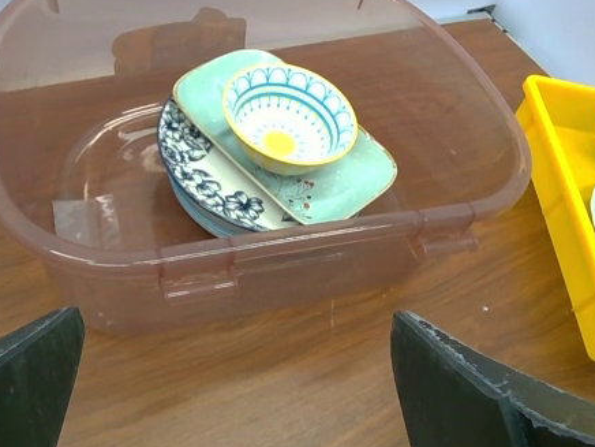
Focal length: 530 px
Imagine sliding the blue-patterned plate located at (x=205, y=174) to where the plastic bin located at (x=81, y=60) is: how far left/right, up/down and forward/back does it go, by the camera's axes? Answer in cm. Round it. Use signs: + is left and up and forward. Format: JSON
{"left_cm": 12, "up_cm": 11, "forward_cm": 0}

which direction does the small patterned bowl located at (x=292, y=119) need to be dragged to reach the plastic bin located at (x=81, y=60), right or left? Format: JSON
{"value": "left"}

